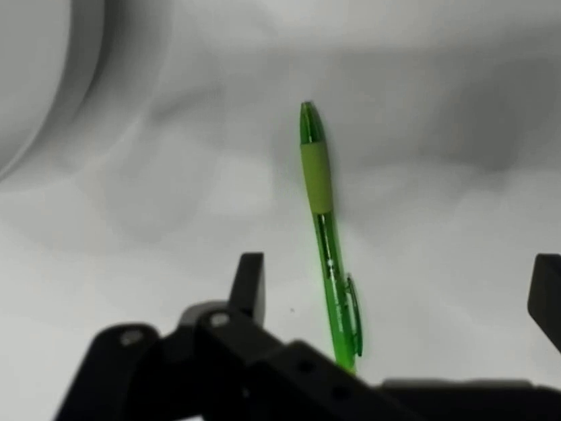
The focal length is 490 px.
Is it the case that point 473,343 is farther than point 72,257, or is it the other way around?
point 72,257

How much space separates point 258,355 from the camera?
9.6 centimetres

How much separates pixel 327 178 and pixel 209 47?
80 mm

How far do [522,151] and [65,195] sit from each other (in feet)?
0.725

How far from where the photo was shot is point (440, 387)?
0.308 ft

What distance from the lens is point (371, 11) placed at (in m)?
0.209

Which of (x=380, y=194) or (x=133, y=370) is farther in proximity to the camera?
(x=380, y=194)

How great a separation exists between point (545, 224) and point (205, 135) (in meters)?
0.162

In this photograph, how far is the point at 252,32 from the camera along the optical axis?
22.0 centimetres

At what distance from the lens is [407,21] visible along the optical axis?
20.8 centimetres

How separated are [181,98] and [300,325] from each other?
127 millimetres

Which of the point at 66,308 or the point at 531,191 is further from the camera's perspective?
the point at 66,308

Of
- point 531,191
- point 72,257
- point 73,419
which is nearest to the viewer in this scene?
point 73,419

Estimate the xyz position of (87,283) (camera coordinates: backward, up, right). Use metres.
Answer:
(-0.269, -0.039, -0.103)

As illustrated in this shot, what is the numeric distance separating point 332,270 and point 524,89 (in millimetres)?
116

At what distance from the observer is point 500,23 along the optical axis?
0.662ft

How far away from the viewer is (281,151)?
0.231m

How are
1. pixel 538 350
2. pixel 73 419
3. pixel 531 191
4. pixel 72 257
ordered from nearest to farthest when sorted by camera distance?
pixel 73 419
pixel 531 191
pixel 538 350
pixel 72 257

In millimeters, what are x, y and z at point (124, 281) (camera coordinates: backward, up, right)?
(-265, -37, -82)

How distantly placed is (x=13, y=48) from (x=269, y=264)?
0.157m

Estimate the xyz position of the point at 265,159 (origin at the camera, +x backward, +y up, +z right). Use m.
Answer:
(-0.234, 0.024, -0.007)

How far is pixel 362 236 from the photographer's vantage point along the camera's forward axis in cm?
23.5

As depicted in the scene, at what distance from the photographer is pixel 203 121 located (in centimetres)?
23.4
